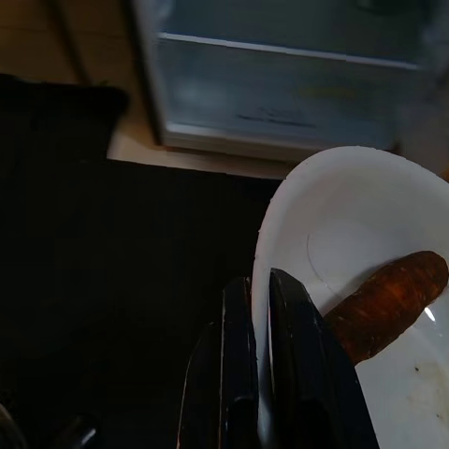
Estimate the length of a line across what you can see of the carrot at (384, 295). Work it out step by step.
True size ≈ 2.4 cm
Endpoints: (369, 277), (410, 326)
Size in the image = sqrt((410 - 369)^2 + (326 - 277)^2) = 64 px
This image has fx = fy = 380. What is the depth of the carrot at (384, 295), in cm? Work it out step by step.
Depth = focal length * true size / size in the image = 380 * 2.4 / 64 = 14.2 cm
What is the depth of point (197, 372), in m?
0.074
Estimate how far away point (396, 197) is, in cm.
15.4
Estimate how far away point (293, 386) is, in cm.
6.7
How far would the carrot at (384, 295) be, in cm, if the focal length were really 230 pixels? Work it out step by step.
Depth = focal length * true size / size in the image = 230 * 2.4 / 64 = 8.6 cm
